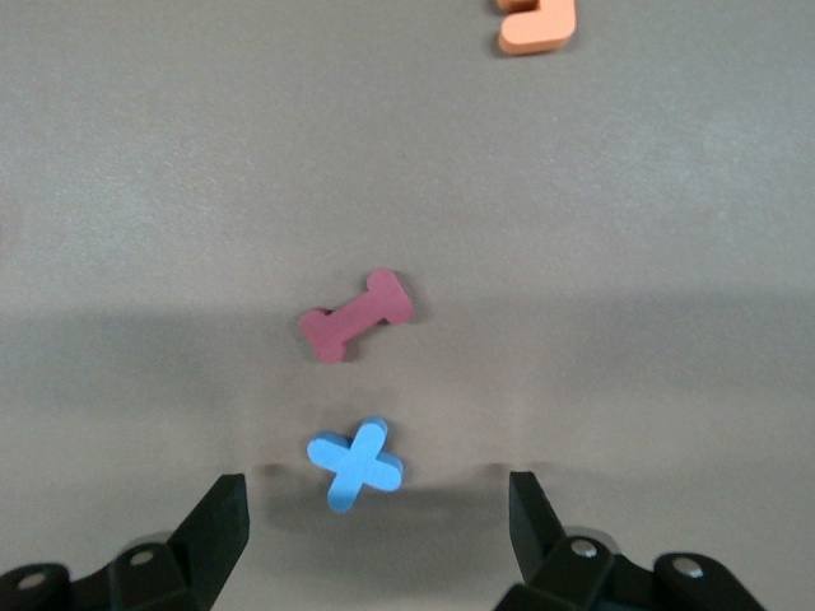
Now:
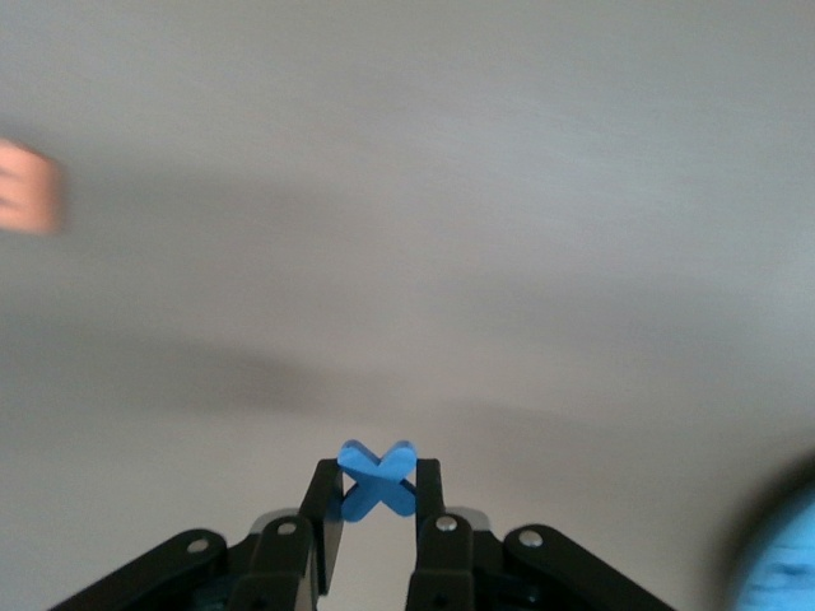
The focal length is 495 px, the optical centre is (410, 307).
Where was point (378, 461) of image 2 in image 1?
moved
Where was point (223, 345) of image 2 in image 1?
out of view
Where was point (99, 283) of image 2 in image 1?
[685, 124]
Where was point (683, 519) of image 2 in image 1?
out of view
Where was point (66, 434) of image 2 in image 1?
[660, 381]
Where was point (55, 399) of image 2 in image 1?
[639, 326]
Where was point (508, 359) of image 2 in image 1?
out of view
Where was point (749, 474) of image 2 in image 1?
out of view
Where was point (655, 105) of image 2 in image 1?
out of view
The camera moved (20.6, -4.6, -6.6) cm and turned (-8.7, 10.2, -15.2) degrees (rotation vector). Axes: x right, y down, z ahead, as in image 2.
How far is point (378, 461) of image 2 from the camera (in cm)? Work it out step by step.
Same point in image 1: it moved, so can't triangulate
Depth by eye ≈ 15.1 cm
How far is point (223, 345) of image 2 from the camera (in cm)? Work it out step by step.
Same point in image 1: out of view, so can't triangulate
Depth by eye ≈ 22.7 cm
